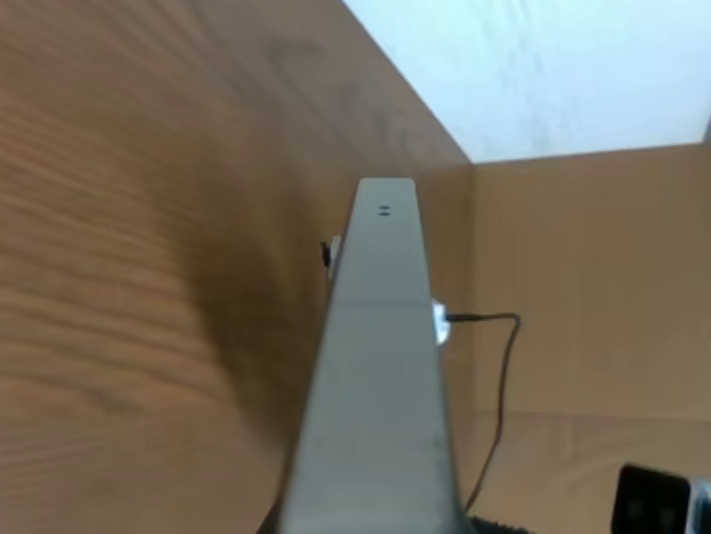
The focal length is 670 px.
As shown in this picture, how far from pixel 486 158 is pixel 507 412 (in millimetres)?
419

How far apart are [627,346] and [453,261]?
11.55 inches

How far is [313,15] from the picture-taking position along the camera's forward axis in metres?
0.566

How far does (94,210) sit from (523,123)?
0.745m

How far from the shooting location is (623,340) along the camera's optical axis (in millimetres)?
1005

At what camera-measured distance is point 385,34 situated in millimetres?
693

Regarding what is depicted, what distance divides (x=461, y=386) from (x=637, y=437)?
0.878ft

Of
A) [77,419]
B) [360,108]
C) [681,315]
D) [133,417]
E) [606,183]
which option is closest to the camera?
[77,419]

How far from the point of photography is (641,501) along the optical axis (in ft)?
1.142

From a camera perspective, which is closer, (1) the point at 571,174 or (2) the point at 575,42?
(2) the point at 575,42

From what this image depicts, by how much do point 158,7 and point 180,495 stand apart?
10.75 inches

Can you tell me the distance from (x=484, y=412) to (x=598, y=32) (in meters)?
0.617

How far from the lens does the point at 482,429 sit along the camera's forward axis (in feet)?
3.500

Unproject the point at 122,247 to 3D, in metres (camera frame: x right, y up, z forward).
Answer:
(-0.117, 0.010, 0.342)

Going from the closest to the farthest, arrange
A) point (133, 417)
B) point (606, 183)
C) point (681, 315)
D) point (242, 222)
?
point (133, 417) → point (242, 222) → point (681, 315) → point (606, 183)

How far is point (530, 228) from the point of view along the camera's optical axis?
1.085 metres

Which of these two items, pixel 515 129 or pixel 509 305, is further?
pixel 509 305

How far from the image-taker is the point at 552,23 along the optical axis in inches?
25.98

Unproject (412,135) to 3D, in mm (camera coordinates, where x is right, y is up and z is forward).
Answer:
(71, 161, 824)

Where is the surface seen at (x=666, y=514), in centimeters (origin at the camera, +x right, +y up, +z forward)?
(15.9, -12.6, 33.7)

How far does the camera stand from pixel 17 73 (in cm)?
28.4

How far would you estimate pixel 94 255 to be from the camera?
1.061 feet

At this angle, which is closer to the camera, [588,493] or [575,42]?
[575,42]
